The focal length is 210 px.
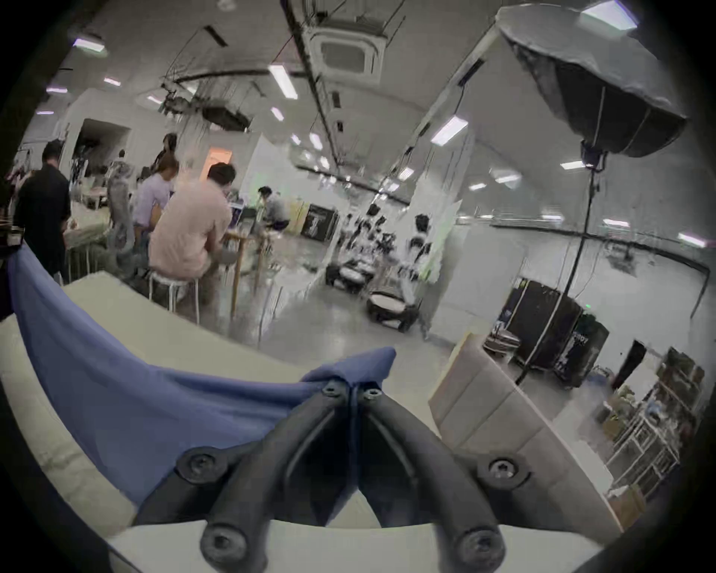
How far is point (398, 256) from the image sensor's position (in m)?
2.576

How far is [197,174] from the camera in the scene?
194.85 inches

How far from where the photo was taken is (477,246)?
2.509 m

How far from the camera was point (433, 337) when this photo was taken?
113.07 inches

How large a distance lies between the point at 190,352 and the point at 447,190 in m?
6.026

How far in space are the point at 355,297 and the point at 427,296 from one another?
1177 millimetres

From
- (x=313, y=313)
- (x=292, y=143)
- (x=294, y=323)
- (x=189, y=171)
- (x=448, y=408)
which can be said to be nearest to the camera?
(x=448, y=408)

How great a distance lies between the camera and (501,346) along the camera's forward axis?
114.08 inches

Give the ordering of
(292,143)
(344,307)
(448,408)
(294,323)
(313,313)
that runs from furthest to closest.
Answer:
(292,143), (344,307), (313,313), (294,323), (448,408)

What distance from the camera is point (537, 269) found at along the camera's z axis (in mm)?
5086

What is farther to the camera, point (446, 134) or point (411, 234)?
point (446, 134)

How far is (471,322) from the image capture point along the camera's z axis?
9.035 feet

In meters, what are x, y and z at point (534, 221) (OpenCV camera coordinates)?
(6.079, -2.271, 5.451)

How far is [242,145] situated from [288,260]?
4443 millimetres

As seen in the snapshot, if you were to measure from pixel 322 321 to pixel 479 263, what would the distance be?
2.177m

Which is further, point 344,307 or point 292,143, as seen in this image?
point 292,143

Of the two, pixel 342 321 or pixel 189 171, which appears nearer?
pixel 342 321

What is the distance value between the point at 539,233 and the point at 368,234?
250.76 inches

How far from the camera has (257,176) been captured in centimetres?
561.3

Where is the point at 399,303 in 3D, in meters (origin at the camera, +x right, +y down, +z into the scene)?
(0.556, 0.221, 2.785)

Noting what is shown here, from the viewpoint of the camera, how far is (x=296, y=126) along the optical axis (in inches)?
221.56

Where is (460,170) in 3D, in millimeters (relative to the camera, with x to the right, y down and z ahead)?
(2775, -3153, 4787)

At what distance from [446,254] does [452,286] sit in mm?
697
